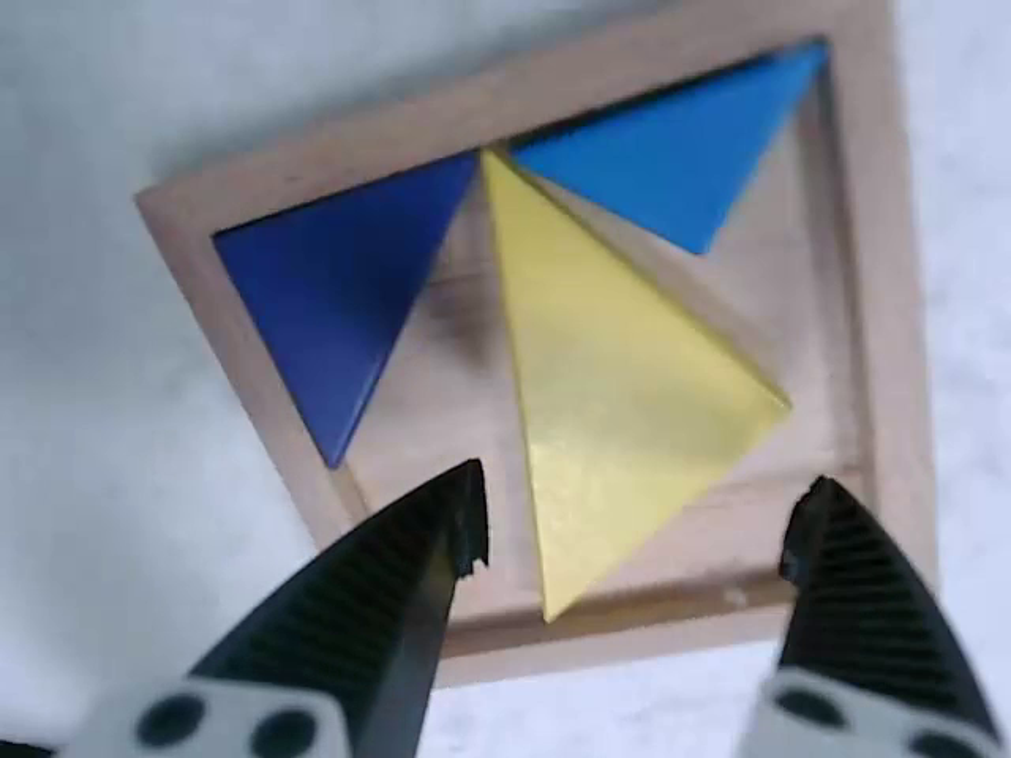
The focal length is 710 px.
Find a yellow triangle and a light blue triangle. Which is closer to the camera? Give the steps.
Yellow triangle: at (623, 411), depth ≈ 14.3 cm
Light blue triangle: at (697, 141), depth ≈ 11.8 cm
Comparison: 11.8 < 14.3
Closer to the camera: light blue triangle
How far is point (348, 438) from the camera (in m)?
0.149
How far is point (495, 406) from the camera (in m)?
0.145
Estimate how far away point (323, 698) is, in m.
0.075
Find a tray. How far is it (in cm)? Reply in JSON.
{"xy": [890, 318], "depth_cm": 12.9}
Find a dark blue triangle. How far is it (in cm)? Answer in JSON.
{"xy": [340, 300], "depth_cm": 13.4}
